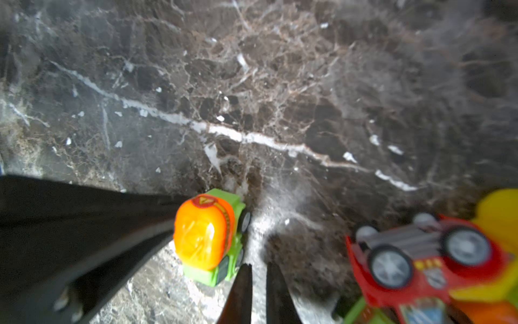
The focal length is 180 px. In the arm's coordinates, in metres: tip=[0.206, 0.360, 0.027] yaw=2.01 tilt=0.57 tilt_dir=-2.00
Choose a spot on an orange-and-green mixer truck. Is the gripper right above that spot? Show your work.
Orange-and-green mixer truck: at (204, 238)
Going straight down, the gripper lands at: (257, 270)
Gap right in the image ≈ -0.015 m
Gap up in the image ≈ 0.022 m
Image right, in the arm's axes = (cos(yaw), sin(yaw)) = (cos(2.01), sin(2.01)) = (-0.425, 0.905)
Image up, in the arm's axes = (-sin(yaw), cos(yaw)) = (-0.905, -0.425)
Move = gap right * image right + gap up * image up = -0.015 * (-0.425, 0.905) + 0.022 * (-0.905, -0.425) = (-0.014, -0.023) m
Target = tip + move = (0.206, 0.360) + (-0.014, -0.023) = (0.192, 0.337) m
Length of the move = sqrt((-0.014)^2 + (-0.023)^2) = 0.027 m
Lined up (within 0.02 m)? 0.027 >= 0.02, so no
